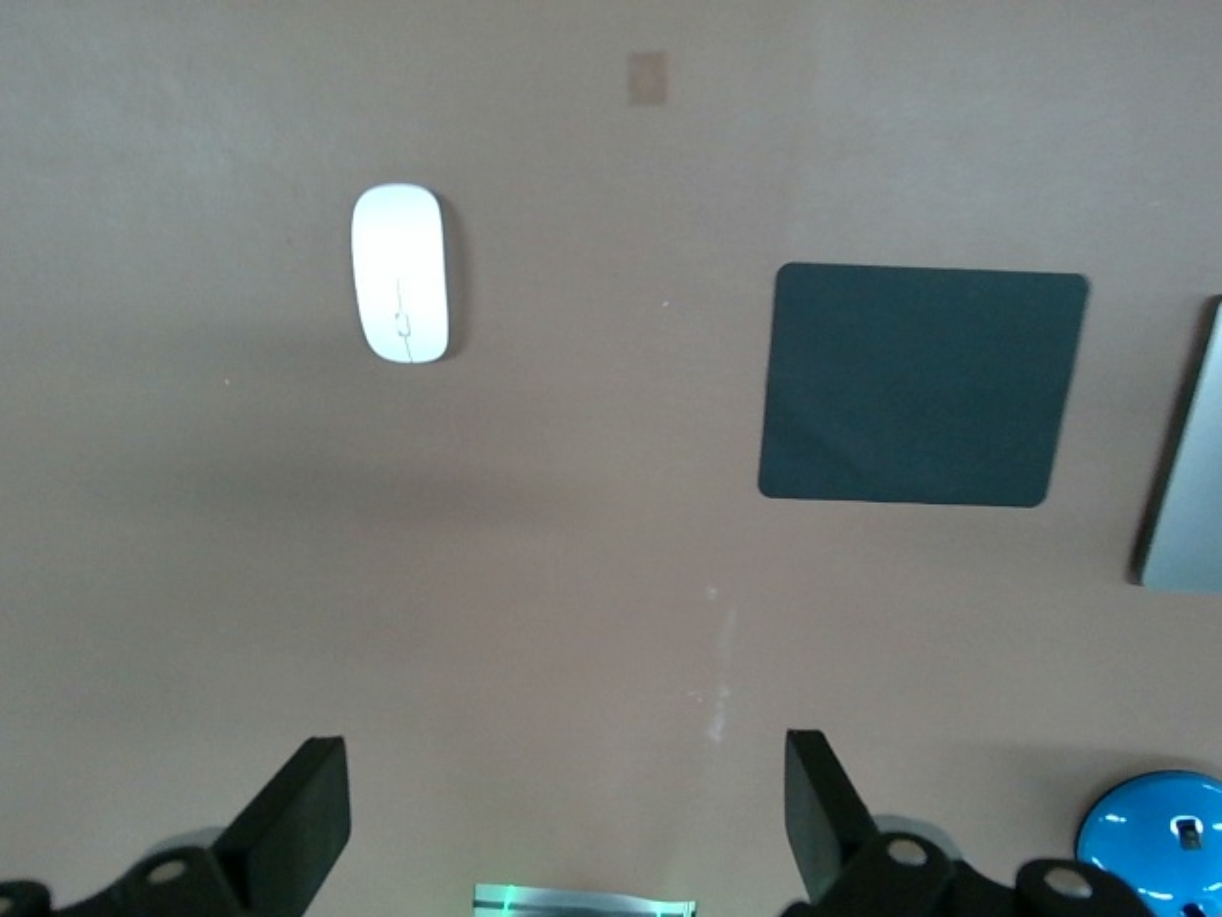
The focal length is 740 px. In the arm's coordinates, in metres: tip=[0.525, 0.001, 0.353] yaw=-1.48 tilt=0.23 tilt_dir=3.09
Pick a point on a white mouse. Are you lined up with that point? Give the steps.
White mouse: pixel (396, 218)
Spot straight below the gripper: (618, 392)
Error right in the picture ~ -0.140 m
Error up in the picture ~ 0.117 m
Picture right, in the arm's axes = (cos(yaw), sin(yaw)) = (cos(-1.48), sin(-1.48)) = (0.091, -0.996)
Picture up, in the arm's axes = (-sin(yaw), cos(yaw)) = (0.996, 0.091)
Move = error right * picture right + error up * picture up = -0.140 * (0.091, -0.996) + 0.117 * (0.996, 0.091) = (0.104, 0.150) m
New position = tip + move = (0.525, 0.001) + (0.104, 0.150) = (0.629, 0.151) m
Length of the move = sqrt(0.104**2 + 0.150**2) = 0.183 m
Lined up (within 0.02 m)? 0.183 >= 0.02, so no
